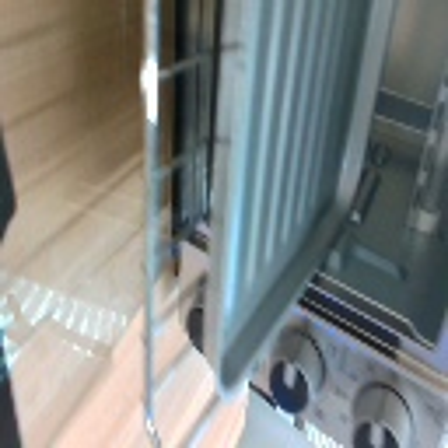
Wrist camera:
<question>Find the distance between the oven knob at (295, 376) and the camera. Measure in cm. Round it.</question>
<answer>Roughly 29 centimeters.</answer>
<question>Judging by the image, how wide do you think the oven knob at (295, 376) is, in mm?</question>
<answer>Roughly 35 millimeters.</answer>
